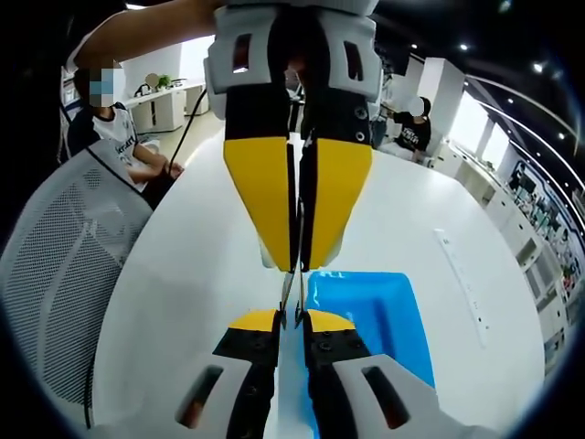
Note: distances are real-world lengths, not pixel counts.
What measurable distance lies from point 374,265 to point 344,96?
25.5 centimetres

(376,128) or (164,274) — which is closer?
(164,274)

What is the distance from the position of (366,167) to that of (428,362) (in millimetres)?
197

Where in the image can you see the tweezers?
[290, 294]

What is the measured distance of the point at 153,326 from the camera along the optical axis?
148 mm

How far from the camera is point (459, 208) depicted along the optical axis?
19.69 inches

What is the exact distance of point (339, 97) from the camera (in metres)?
0.061

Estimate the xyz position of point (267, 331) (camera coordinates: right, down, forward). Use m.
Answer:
(-0.012, 0.050, 0.080)

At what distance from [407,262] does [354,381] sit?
29.3 cm

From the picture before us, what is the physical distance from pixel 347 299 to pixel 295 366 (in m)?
0.100

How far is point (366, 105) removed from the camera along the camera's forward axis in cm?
6.3

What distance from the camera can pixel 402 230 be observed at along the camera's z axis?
340 millimetres

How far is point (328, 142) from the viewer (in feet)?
0.202

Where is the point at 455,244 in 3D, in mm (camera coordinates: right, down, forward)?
(386, 49, 342)

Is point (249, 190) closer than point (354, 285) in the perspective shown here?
Yes

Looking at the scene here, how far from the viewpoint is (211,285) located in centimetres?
20.5

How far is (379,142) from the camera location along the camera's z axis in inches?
78.43

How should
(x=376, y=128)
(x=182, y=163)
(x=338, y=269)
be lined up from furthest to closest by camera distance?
(x=376, y=128) > (x=182, y=163) > (x=338, y=269)
